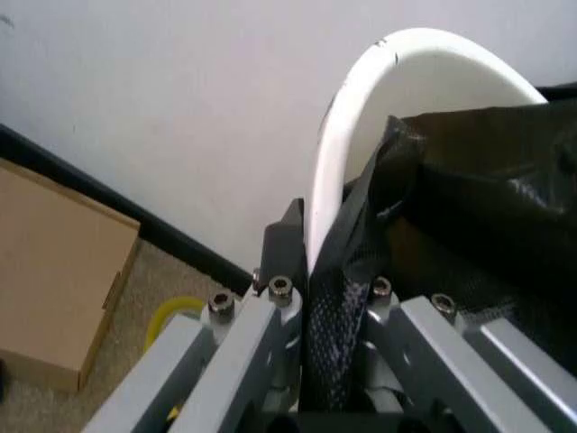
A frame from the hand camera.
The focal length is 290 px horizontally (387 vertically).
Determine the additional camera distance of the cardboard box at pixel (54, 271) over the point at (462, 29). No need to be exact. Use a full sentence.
The cardboard box at pixel (54, 271) is farther from the camera than the point at (462, 29) by 5 cm.
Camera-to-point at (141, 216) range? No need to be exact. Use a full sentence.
Along the camera's viewing axis, the point at (141, 216) is 50 cm out.
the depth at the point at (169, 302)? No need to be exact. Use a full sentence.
The point at (169, 302) lies at roughly 45 cm from the camera.
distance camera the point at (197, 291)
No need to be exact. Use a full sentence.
The camera's distance to the point at (197, 291) comes out to 52 cm.
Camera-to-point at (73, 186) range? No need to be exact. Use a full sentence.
By my estimate, the point at (73, 186) is 47 cm from the camera.
